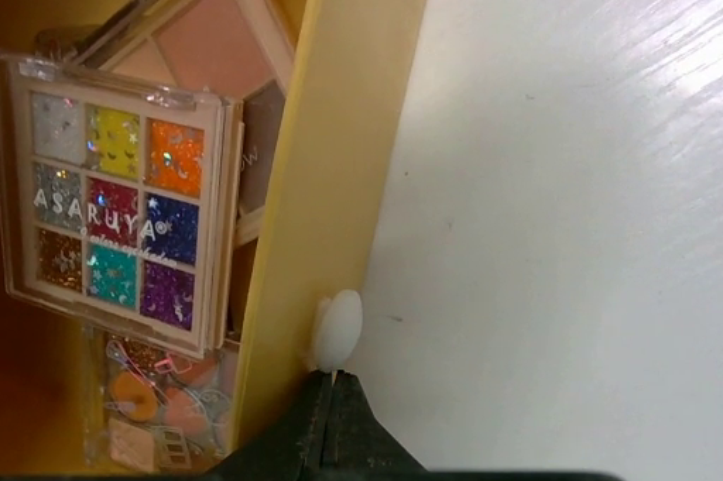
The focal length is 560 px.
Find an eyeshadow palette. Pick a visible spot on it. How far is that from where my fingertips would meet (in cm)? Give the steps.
Where the fingertips would meet: pixel (335, 382), depth ≈ 14.9 cm
Eyeshadow palette: pixel (119, 168), depth ≈ 14.9 cm
Forward = object depth − fingertip depth = 14.9 − 14.9 = 0.0 cm
Right of the fingertips ≈ -5.9 cm
Down from the fingertips ≈ -5.8 cm
Distance = √(forward² + right² + down²) = √(0.0² + (-5.9)² + (-5.8)²) = 8.3 cm
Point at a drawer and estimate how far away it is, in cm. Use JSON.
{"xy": [19, 377], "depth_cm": 18.1}
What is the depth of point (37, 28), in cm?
16.6
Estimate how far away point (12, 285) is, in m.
0.172
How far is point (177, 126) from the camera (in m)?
0.141
